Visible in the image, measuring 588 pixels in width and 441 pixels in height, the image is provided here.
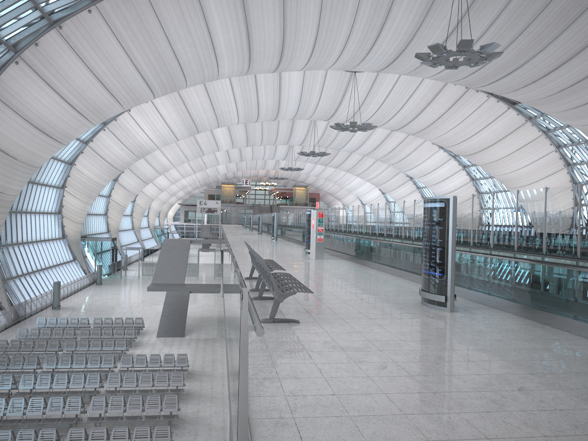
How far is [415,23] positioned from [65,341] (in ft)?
81.4

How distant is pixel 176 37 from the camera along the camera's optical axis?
26787 mm

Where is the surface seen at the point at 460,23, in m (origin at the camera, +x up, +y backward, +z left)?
(11.14, -28.77, -9.39)

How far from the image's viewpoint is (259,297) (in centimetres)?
895

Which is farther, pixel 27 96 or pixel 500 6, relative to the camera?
pixel 500 6

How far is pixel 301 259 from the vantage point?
18.7 metres

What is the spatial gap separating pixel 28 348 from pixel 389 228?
16.2 metres

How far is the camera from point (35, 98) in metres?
26.2

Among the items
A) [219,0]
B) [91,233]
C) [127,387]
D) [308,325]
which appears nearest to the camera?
[308,325]

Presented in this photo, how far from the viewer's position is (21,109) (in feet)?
86.2

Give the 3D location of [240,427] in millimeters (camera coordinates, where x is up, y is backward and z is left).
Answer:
(-1035, -2547, 268)

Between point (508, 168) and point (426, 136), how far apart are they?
29.5 feet

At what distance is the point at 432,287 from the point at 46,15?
71.6ft

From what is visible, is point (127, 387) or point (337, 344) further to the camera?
point (127, 387)

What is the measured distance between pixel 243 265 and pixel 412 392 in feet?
38.4

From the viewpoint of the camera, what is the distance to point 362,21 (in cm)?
2839

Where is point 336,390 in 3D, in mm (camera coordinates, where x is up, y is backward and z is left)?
(-1426, -4266, -358)

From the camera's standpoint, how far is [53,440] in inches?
508

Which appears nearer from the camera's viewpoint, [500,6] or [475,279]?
[475,279]

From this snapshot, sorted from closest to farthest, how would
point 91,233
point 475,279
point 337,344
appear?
point 337,344
point 475,279
point 91,233

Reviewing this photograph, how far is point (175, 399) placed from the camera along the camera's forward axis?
15.8 metres

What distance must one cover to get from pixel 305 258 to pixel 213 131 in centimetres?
4601

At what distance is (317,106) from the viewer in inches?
1900
